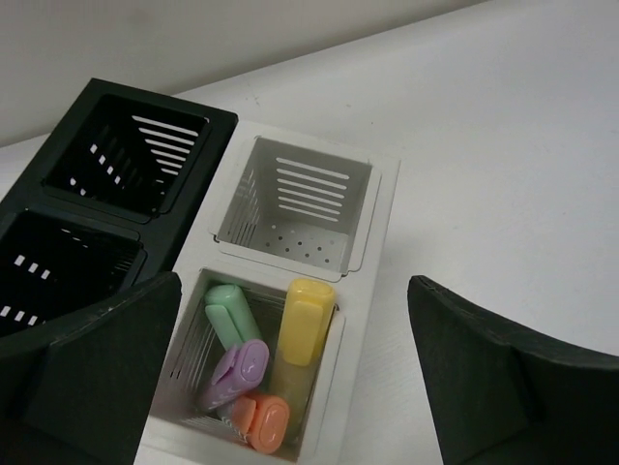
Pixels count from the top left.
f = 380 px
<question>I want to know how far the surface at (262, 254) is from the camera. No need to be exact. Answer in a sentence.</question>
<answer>The depth is 0.20 m.</answer>
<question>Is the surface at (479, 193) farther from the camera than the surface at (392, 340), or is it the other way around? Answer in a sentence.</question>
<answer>The farther one is the surface at (479, 193).</answer>
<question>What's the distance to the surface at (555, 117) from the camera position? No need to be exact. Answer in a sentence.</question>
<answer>The depth is 0.42 m.</answer>
